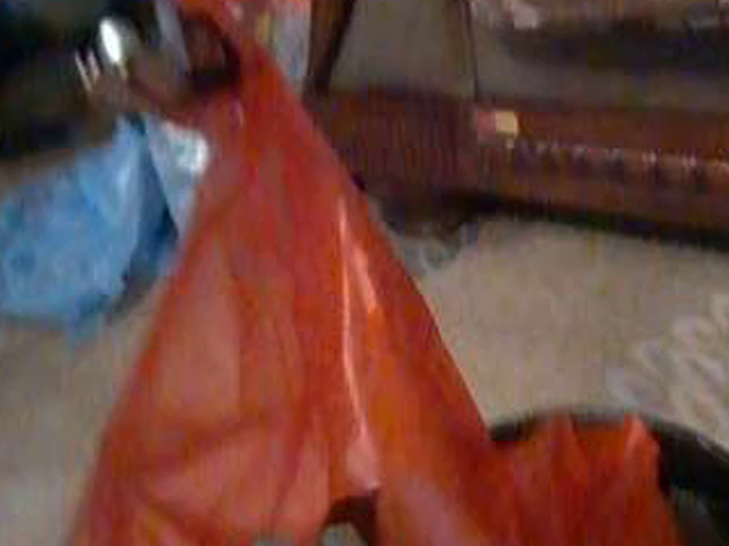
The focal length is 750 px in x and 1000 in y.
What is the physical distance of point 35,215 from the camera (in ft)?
3.694

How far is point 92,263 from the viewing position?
104.3cm

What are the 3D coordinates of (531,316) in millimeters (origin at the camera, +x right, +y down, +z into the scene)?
(188, 36, 812)

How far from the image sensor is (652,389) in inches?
26.90

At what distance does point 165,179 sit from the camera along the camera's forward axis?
1.047 m

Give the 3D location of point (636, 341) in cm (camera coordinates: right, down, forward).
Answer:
(28.1, 5.3, 73.4)

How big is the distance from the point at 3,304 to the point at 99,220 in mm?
160

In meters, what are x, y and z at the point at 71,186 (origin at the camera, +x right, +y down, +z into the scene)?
(-0.395, -0.090, 1.099)

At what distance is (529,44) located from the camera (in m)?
0.738

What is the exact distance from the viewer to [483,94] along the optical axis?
0.806 m

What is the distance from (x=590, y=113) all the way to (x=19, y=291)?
0.783 metres

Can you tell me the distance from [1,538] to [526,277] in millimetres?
595

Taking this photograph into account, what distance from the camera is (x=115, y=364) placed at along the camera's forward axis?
995mm

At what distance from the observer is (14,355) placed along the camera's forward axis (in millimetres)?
1076

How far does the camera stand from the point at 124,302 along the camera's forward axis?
1075mm

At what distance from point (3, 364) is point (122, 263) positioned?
188mm
